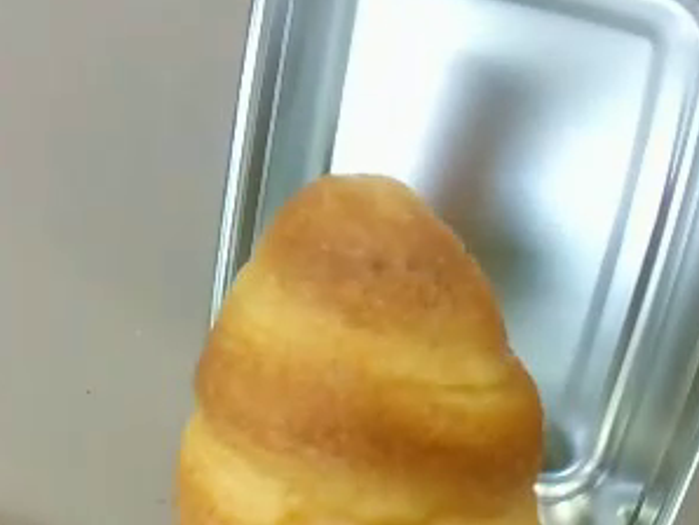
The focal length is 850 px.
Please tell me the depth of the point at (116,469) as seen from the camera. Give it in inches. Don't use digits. eleven inches
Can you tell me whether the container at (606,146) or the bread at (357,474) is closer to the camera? the bread
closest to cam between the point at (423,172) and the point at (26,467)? the point at (423,172)
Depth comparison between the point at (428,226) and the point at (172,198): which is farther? the point at (172,198)
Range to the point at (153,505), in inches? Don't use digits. eleven inches
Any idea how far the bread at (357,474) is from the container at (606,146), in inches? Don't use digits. seven inches
